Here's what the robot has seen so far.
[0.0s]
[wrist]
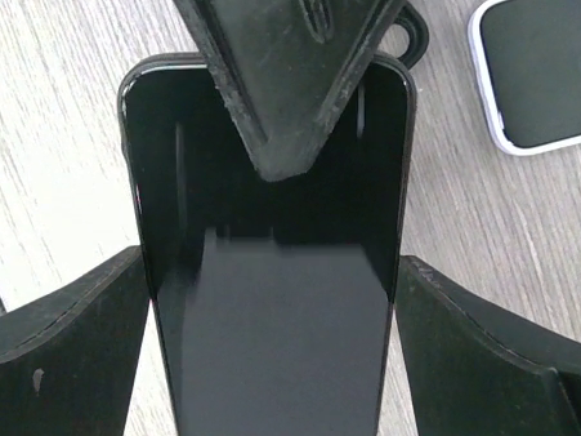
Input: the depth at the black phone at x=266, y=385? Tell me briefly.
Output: About 156 millimeters.
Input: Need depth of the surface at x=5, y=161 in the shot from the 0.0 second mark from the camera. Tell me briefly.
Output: It's about 264 millimeters away.
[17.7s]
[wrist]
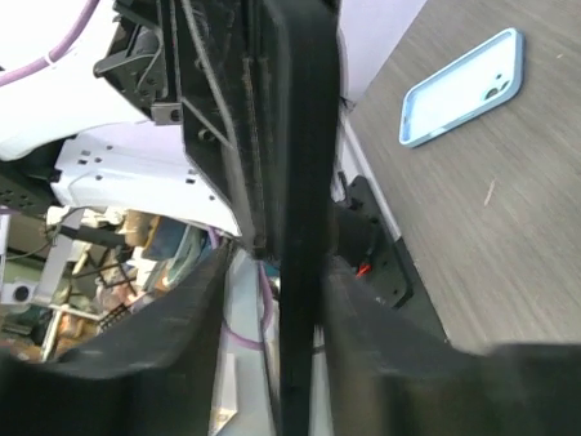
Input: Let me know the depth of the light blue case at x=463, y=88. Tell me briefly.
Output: 510 millimeters from the camera.
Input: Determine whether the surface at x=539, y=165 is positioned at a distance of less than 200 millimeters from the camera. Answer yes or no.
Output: no
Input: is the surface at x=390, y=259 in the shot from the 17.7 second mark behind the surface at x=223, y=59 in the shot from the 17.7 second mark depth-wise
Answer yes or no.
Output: yes
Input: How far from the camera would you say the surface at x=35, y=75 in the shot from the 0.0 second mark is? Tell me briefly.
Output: About 255 millimeters.
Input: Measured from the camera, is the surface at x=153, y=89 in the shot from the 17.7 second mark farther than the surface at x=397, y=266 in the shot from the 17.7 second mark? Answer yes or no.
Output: no
